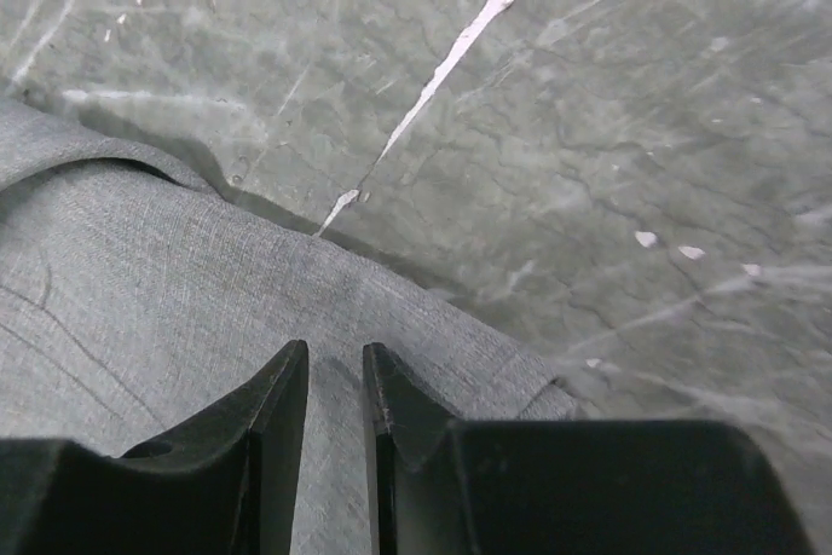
If the gripper slid straight sideways into the small white scrap seen at (646, 238), which side of the small white scrap seen at (646, 238), as the camera sees it, would take the hit, left or right? Left.
Relative to the cloth seen at (126, 293), is the camera's pointing error a rightward one? Yes.
